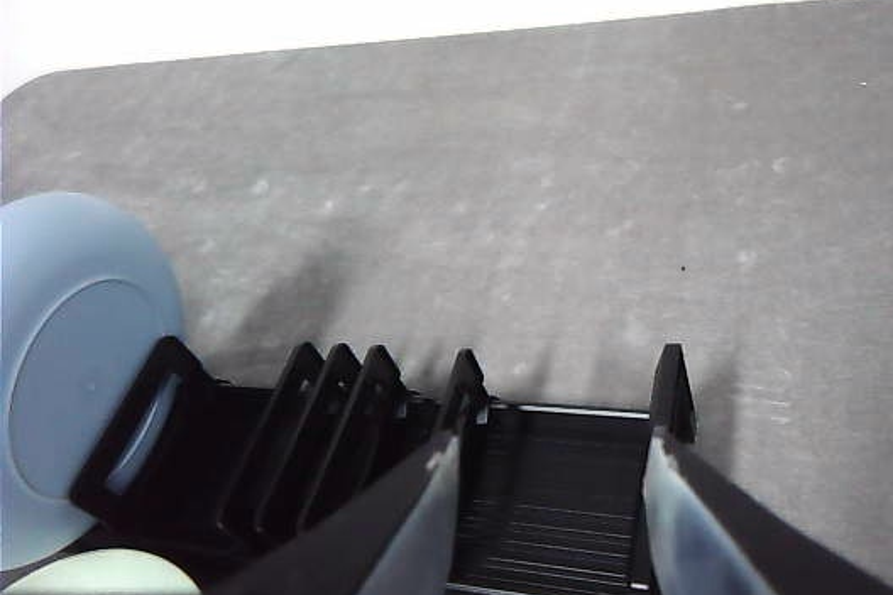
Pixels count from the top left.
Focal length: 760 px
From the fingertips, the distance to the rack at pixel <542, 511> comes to 289 millimetres.
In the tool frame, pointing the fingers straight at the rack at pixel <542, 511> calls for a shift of 7 millimetres to the left and 175 millimetres down.
